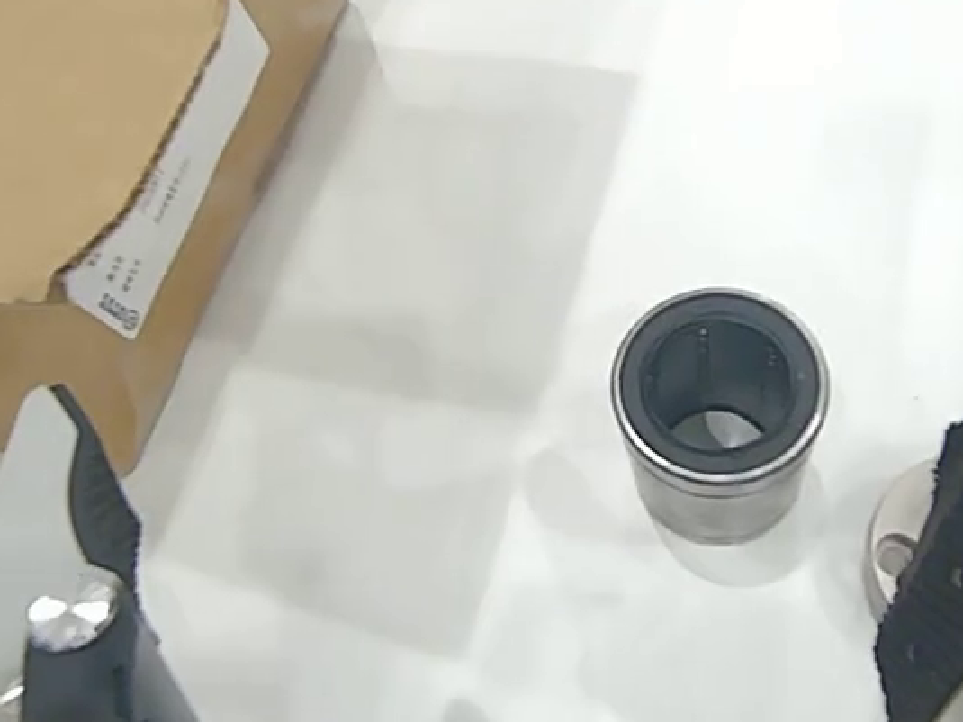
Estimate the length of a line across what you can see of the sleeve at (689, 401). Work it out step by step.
Actual span: about 5.1 cm
Edges: (613, 369), (809, 452)
Span in the image = sqrt((809 - 613)^2 + (452 - 369)^2) = 213 px
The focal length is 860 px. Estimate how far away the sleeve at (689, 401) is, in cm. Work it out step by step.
Distance from the camera = focal length * actual span / span in the image = 860 * 5.1 / 213 = 20.6 cm
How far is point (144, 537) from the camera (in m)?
0.301
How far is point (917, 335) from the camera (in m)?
0.271
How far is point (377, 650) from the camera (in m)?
0.269
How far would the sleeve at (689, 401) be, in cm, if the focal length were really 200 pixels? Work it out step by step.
Distance from the camera = focal length * actual span / span in the image = 200 * 5.1 / 213 = 4.8 cm
